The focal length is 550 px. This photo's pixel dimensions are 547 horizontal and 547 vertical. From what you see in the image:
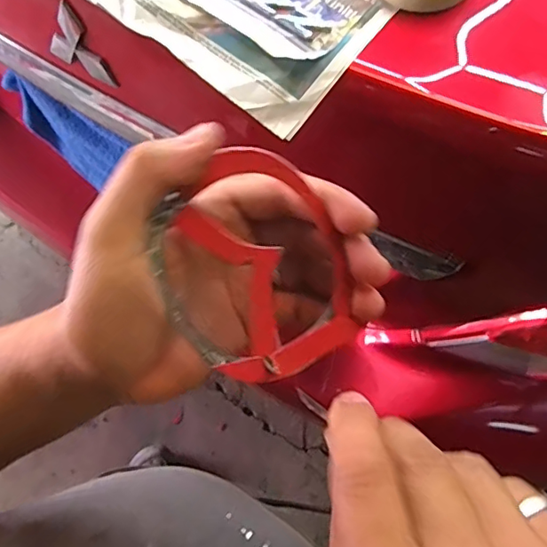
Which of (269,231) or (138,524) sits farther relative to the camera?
(138,524)

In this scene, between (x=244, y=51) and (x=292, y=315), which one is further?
(x=244, y=51)

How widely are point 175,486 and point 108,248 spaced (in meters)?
0.231

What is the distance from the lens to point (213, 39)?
0.412m

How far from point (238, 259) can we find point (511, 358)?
50.5 cm

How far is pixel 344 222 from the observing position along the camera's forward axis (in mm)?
241

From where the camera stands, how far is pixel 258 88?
0.400 meters

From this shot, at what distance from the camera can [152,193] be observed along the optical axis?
0.699 feet

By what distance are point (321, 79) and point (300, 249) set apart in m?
0.181

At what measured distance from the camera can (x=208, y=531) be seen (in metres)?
0.346

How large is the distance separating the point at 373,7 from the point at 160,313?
315mm

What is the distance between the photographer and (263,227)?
0.269 meters

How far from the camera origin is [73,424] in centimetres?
29.1

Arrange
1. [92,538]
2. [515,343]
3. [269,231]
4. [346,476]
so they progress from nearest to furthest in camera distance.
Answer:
[346,476] → [269,231] → [92,538] → [515,343]

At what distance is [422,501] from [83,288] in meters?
0.149

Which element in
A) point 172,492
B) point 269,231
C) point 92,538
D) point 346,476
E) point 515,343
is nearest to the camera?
point 346,476

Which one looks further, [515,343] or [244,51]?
[515,343]

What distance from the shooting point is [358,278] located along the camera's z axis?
245 mm

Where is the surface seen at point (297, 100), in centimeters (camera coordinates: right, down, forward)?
(1.7, -12.8, 39.9)

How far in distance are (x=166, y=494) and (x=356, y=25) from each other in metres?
0.362

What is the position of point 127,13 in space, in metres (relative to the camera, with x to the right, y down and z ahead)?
(-0.116, -0.207, 0.422)

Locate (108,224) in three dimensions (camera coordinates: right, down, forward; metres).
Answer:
(-0.065, -0.020, 0.215)

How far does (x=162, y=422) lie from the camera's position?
138.3cm
